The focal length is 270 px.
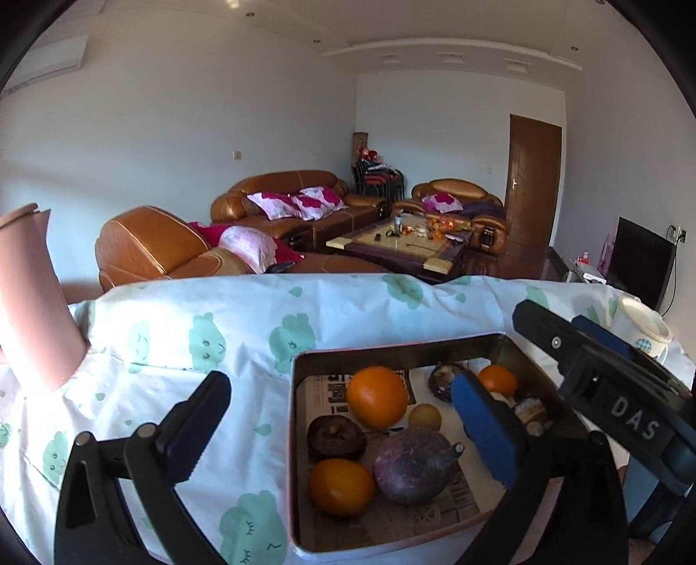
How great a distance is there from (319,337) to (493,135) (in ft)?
14.556

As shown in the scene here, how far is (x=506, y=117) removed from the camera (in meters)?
2.774

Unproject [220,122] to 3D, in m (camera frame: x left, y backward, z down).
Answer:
(1.199, -2.044, -1.746)

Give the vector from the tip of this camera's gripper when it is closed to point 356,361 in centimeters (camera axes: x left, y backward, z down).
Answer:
(-1.3, -8.5, 1.8)

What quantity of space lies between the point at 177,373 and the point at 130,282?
124.4 cm

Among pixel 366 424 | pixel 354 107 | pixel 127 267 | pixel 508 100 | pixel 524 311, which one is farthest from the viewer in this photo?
pixel 354 107

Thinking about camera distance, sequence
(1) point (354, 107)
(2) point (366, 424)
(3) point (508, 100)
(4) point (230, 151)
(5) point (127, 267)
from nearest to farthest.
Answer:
(2) point (366, 424) < (5) point (127, 267) < (4) point (230, 151) < (3) point (508, 100) < (1) point (354, 107)

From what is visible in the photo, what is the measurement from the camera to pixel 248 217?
88.44 inches

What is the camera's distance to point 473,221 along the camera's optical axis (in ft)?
9.413

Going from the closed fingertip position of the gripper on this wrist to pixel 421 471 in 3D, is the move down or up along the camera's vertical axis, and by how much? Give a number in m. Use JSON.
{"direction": "down", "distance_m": 0.058}

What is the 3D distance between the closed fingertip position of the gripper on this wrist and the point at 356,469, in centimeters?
6.4

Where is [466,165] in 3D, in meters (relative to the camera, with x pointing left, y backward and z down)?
(-1.964, -3.451, -2.050)

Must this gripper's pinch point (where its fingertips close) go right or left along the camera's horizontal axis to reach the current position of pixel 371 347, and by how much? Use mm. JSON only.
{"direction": "right", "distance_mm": 26}

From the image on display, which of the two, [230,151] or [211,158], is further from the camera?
[230,151]

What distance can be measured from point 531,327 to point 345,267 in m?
1.361

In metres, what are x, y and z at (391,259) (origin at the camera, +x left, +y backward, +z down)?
(-0.292, -1.480, -0.212)

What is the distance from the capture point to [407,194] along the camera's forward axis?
4155mm

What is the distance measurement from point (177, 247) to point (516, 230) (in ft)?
14.417

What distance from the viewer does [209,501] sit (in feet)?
0.405

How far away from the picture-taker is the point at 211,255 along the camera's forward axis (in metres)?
1.009

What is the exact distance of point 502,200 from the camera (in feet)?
11.146

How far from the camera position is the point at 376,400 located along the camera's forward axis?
6.73 inches

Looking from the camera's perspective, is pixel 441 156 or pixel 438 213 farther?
pixel 441 156

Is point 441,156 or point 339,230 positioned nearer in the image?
point 339,230

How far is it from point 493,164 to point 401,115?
1693 mm

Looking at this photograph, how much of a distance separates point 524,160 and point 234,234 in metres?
4.182

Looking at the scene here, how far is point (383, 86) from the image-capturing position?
344.3cm
